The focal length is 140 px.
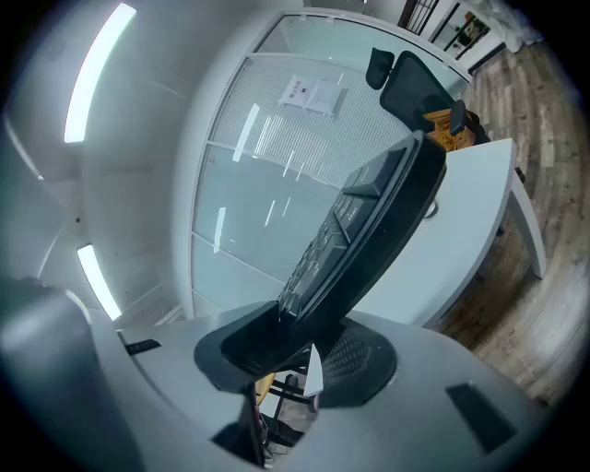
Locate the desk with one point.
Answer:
[451,231]

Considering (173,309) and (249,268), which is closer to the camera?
(249,268)

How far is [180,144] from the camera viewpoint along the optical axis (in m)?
1.229

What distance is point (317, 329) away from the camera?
0.240ft

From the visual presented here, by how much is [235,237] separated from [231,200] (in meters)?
0.383

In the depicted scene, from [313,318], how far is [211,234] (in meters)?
1.699

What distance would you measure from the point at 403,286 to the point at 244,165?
73.74 inches

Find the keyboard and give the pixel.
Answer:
(368,231)

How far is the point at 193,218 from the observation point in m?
1.460

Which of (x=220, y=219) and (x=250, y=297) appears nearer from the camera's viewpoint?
(x=220, y=219)

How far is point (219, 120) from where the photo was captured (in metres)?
1.064

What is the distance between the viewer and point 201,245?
5.093 feet

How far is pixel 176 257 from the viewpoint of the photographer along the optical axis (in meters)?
1.751

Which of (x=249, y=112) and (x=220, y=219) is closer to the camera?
(x=249, y=112)

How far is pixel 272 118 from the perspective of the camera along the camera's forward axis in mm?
979

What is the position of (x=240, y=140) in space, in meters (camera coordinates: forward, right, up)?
(1.092, -0.509, 0.880)

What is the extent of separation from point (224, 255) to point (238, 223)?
0.464m

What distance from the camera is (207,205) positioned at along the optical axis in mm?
1363

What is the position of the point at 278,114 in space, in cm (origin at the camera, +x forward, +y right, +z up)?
(95.9, -13.9, 102.8)
